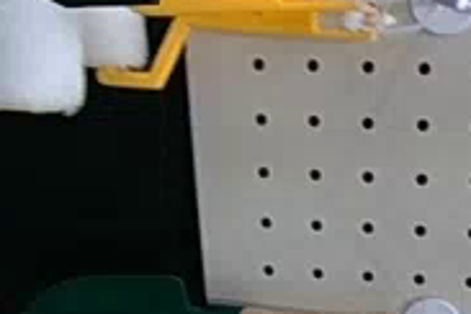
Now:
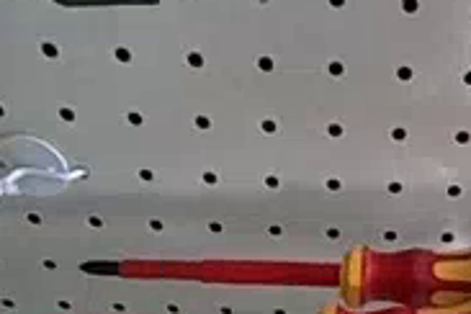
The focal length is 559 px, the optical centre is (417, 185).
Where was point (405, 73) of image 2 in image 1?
out of view
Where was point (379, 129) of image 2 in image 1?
out of view
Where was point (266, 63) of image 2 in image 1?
out of view
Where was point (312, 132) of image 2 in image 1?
out of view
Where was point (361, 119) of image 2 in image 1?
out of view
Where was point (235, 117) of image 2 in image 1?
out of view
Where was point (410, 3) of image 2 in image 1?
out of view
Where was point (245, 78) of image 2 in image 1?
out of view
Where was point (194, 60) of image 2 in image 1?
out of view
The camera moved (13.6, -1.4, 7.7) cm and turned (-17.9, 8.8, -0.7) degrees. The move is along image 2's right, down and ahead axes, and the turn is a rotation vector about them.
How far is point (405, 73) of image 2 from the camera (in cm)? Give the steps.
Same point in image 1: out of view, so can't triangulate
Depth by eye ≈ 24.4 cm
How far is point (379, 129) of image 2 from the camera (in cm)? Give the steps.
Same point in image 1: out of view, so can't triangulate
Depth by eye ≈ 25.5 cm
